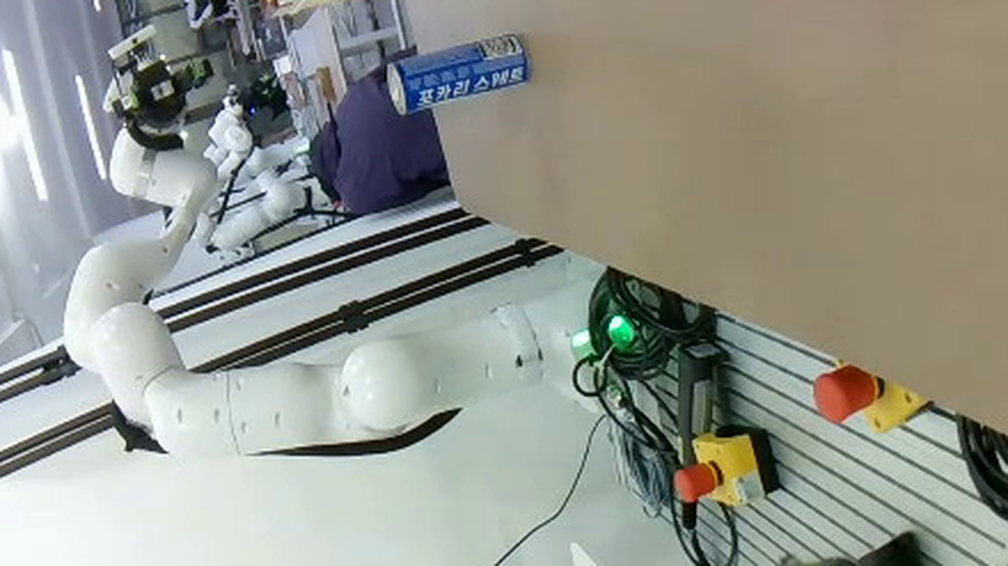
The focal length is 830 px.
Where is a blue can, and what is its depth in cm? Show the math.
Position in the image: (457, 76)
Edge pixels: (390, 91), (527, 54)
Size in pixels = sqrt((527 - 390)**2 + (91 - 54)**2) = 142 px
Actual size ~ 14.0 cm
Distance = focal length * actual size / size in pixels = 830 * 14.0 / 142 = 81.8 cm
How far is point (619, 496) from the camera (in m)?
1.441
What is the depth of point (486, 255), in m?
1.796
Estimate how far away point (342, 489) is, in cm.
175.6
